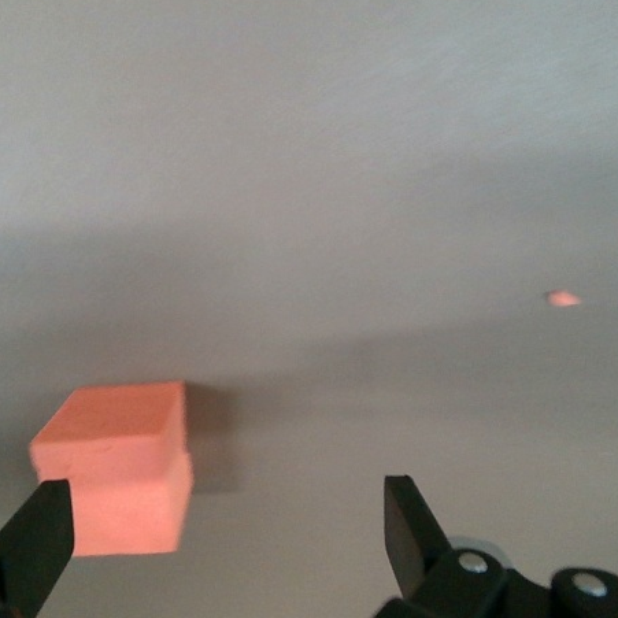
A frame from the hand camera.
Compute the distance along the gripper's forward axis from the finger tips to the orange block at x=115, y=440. 5.7cm
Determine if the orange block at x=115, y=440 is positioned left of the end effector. Yes
